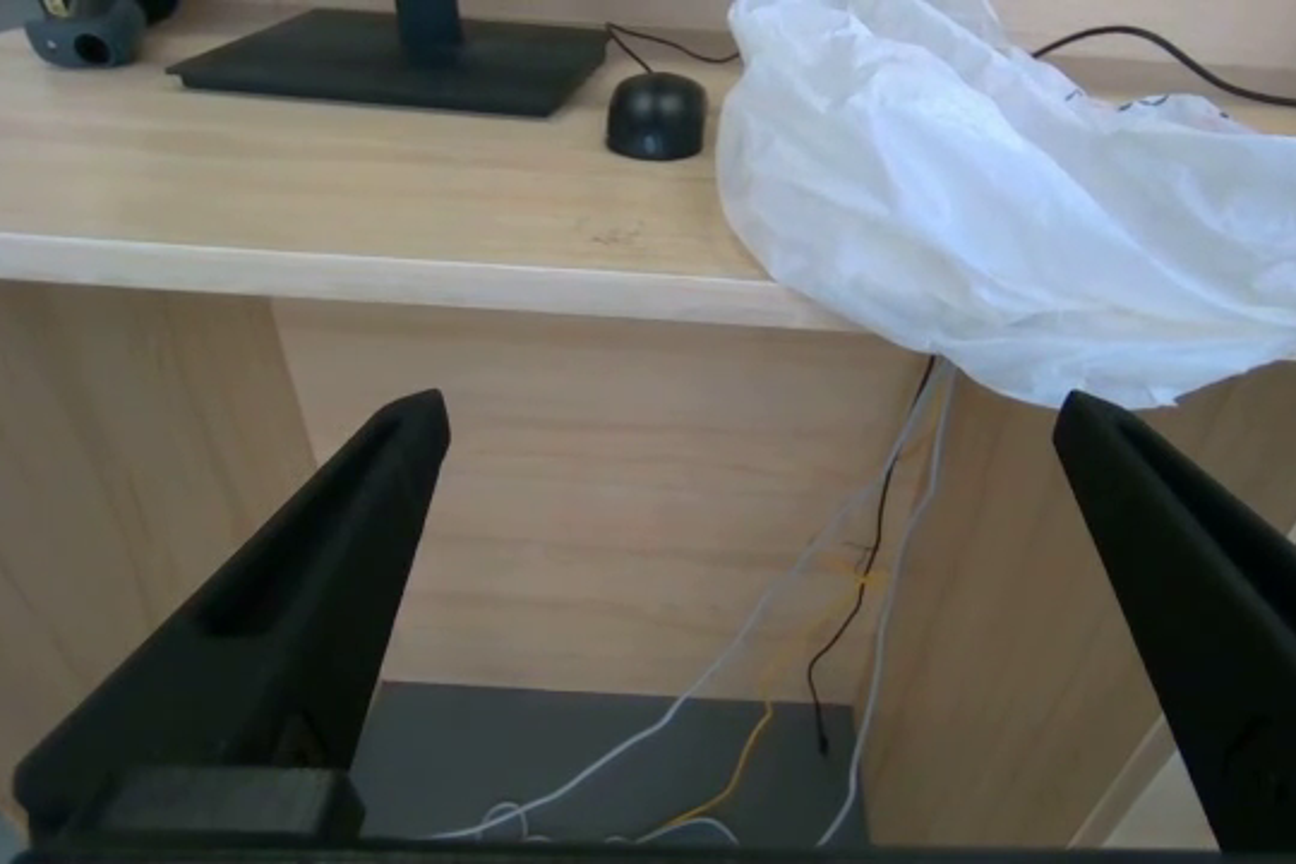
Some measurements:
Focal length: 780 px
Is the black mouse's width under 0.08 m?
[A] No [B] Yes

B

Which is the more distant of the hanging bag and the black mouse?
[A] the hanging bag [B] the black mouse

B

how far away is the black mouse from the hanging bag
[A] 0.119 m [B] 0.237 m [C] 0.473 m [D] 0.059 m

B

